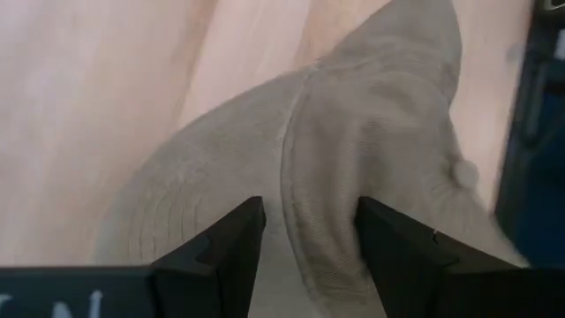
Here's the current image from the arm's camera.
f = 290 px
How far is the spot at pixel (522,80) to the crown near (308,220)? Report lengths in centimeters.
18.4 cm
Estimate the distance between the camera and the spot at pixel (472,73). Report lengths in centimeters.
18.0 cm
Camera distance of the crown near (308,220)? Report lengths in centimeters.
11.3 cm
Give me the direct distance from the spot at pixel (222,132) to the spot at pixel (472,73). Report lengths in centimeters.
16.2 cm
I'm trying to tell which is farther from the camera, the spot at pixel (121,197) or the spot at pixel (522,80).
the spot at pixel (522,80)
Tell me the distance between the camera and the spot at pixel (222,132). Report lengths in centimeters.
12.6 cm
